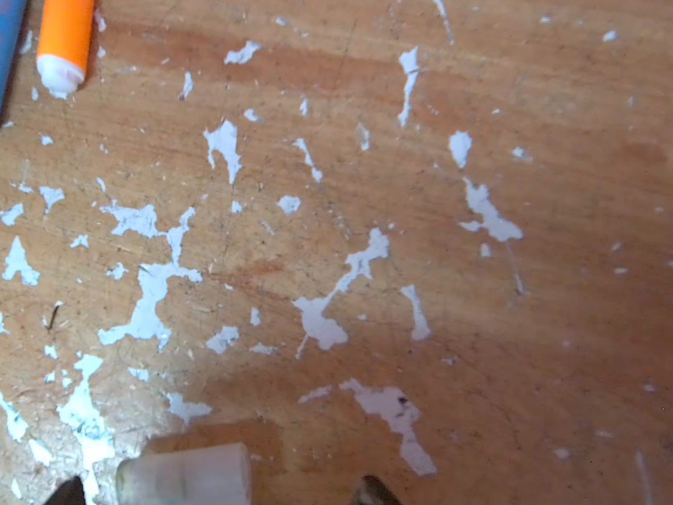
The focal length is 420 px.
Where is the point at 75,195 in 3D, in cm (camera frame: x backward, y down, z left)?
(-12.5, -1.8, 8.7)

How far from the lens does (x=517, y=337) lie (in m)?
0.132

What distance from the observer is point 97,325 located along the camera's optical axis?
120mm

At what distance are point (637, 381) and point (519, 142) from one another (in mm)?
66

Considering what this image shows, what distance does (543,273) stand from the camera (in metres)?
0.135

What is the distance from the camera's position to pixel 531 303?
0.438 feet

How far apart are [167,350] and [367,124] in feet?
0.295

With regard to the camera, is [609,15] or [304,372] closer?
[304,372]

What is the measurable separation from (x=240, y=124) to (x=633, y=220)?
0.111 meters

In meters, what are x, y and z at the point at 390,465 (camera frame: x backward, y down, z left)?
(-0.124, 0.056, -0.013)

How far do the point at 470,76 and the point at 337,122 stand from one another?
0.040 m

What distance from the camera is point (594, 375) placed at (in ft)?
0.435

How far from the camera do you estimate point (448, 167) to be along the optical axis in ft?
0.448

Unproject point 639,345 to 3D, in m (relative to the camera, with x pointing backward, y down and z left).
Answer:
(-0.135, 0.023, -0.075)

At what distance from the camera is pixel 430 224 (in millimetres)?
134

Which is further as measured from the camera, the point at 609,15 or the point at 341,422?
the point at 609,15

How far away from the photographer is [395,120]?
0.450 feet

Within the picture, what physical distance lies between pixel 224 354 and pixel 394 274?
2.16 inches

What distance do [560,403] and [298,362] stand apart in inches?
2.70

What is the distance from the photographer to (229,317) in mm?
125
